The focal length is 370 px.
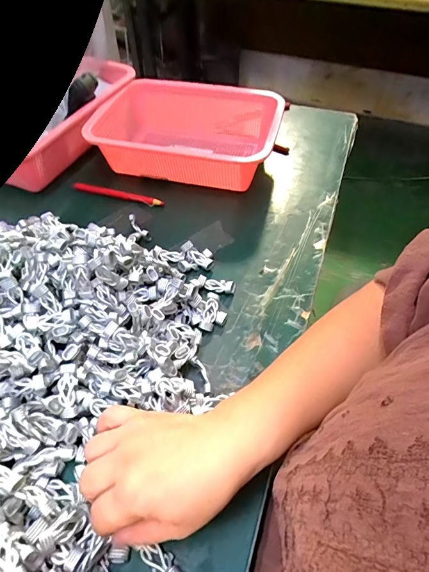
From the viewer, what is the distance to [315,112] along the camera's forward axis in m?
0.676

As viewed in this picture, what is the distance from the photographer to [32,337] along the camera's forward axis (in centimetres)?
34.7

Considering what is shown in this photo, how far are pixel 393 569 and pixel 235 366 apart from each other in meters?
0.228

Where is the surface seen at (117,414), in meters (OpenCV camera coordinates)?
(-0.072, 0.096, 0.272)

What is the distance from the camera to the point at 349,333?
296 mm

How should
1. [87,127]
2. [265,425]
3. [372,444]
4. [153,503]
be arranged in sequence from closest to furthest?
[372,444]
[153,503]
[265,425]
[87,127]

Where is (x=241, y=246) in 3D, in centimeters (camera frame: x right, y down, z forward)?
(3.4, -5.1, 47.3)

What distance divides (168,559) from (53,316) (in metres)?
0.230

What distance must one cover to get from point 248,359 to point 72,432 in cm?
17.4

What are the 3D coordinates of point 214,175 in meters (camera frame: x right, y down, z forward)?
(0.000, -0.156, 0.518)

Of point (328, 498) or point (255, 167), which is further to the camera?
point (255, 167)

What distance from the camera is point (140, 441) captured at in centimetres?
24.8

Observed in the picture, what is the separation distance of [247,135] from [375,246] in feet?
3.579

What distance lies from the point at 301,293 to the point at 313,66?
5.789 ft

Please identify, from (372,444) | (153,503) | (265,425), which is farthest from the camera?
(265,425)

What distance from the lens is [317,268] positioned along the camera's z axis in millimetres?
448

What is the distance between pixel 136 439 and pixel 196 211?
0.344 meters

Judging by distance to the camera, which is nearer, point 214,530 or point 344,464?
point 344,464

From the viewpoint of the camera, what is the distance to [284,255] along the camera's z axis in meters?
0.457

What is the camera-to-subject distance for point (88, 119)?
0.504 m

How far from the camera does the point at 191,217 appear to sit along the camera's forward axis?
0.516m

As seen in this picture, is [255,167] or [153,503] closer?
[153,503]

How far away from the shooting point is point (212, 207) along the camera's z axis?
1.712 feet
